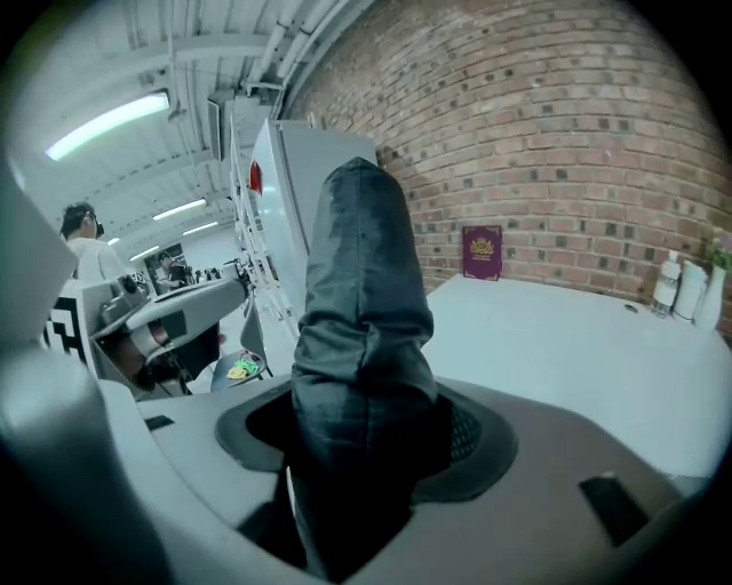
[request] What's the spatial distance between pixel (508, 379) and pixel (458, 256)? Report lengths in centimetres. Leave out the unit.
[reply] 62.9
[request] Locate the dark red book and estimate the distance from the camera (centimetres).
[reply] (482, 251), 61.5 centimeters
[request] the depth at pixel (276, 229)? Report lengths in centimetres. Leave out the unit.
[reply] 71.5
